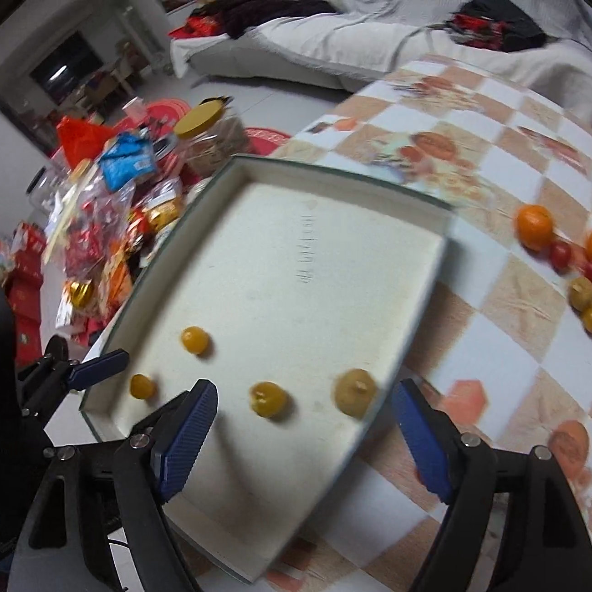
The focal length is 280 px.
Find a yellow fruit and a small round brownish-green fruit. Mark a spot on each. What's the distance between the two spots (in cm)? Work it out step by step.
Yellow fruit: pixel (196, 340), depth ~ 19.4 cm
Small round brownish-green fruit: pixel (355, 389), depth ~ 15.1 cm
Offset across the image ~ 11.0 cm
Depth offset = 19.4 - 15.1 = 4.3 cm
Total distance = sqrt(offset across the image**2 + depth offset**2) = sqrt(11.0**2 + 4.3**2) = 11.8 cm
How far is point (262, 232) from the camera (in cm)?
23.3
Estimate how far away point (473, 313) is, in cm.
17.0
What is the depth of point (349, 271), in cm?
20.1
